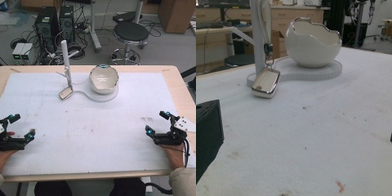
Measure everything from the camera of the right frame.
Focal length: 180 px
Q: More than 0.2 m wide: is that true of the bowl at [313, 41]?
A: No.
